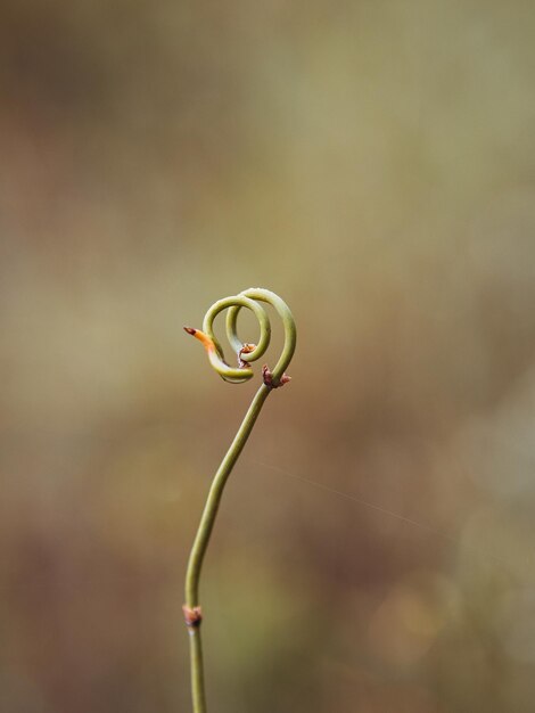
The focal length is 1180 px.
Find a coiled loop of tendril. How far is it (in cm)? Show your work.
Position in the image: (244, 347)
Edge pixels: (222, 300), (280, 385)
Size in pixels = √((280 - 222)² + (385 - 300)²) = 103 px
Real size ≈ 1.5 cm
Depth = focal length × real size / size in pixels = 1180 × 1.5 / 103 = 17.2 cm
